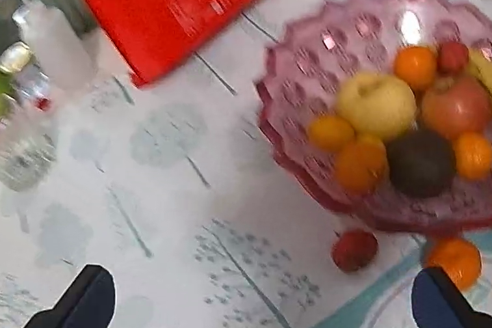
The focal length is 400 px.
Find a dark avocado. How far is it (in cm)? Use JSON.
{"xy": [420, 164], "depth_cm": 27.6}
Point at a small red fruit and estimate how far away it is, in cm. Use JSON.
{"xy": [353, 250], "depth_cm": 29.2}
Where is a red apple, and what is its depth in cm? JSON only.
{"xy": [455, 106], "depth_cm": 31.2}
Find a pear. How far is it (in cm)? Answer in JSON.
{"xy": [376, 106], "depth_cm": 31.9}
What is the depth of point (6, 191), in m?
0.420
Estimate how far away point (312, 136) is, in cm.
33.0
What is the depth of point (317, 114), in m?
0.369
